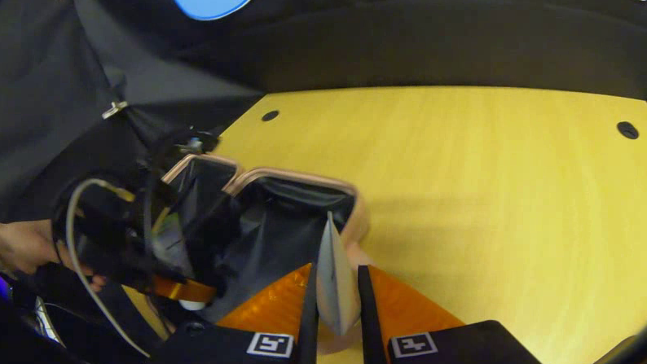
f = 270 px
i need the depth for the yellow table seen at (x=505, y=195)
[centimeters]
Roughly 30.4 centimetres from the viewpoint.
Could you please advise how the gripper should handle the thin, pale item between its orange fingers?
Please hold it with a gentle, steady grip so that it doesn't bend or slip out.
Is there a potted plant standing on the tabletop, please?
No, there is no potted plant on the tabletop.
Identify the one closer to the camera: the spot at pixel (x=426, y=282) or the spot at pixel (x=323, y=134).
The spot at pixel (x=426, y=282) is the nearer one.
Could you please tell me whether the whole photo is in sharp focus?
Not entirely, as parts of it look soft or blurred, especially the dark equipment on the left.
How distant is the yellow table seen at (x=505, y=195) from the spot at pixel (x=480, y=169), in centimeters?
They're about 6.9 centimetres apart.
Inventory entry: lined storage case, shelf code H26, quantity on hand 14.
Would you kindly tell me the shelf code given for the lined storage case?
The shelf code given is H26.
